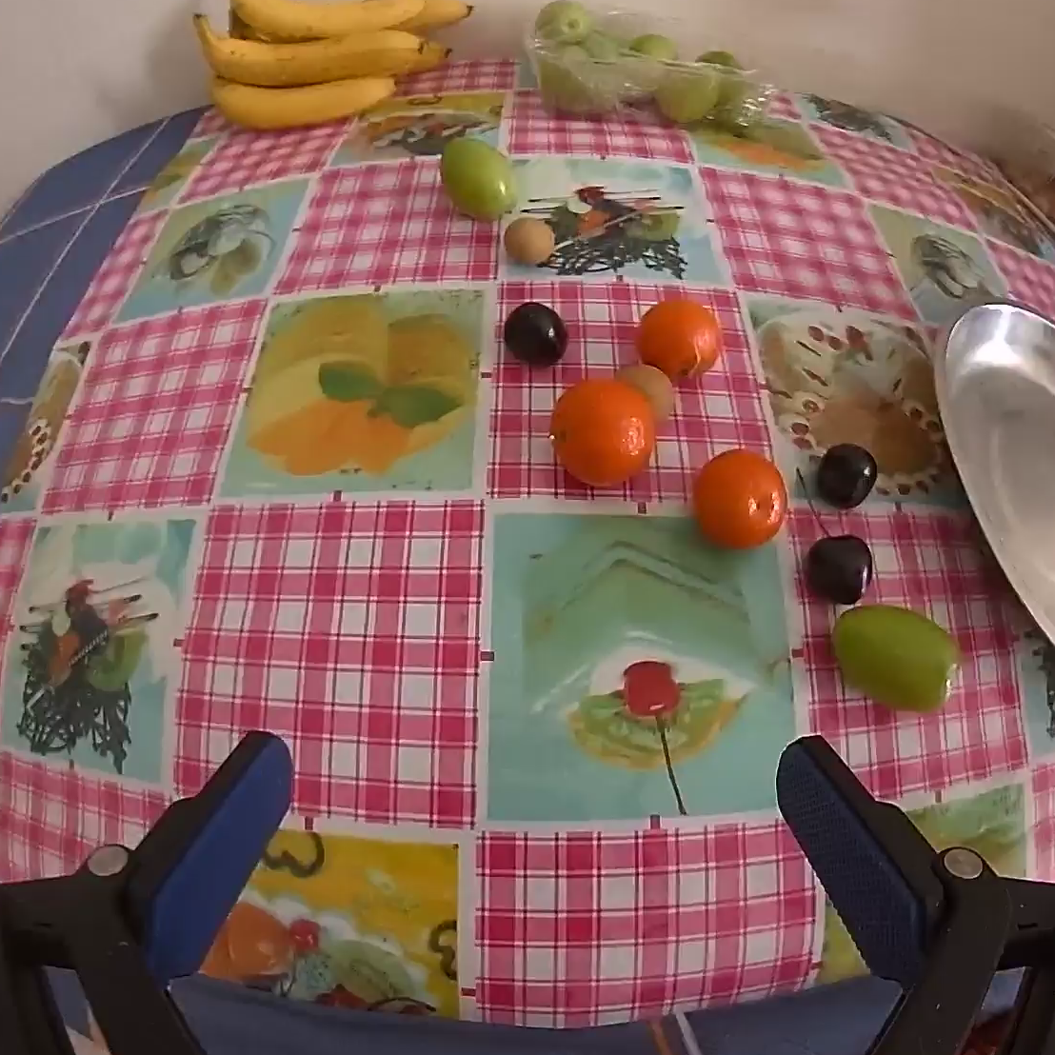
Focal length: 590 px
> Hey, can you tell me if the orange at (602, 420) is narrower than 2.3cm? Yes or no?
no
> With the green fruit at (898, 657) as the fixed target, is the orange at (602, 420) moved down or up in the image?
down
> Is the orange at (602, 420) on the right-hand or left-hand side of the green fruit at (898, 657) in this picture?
left
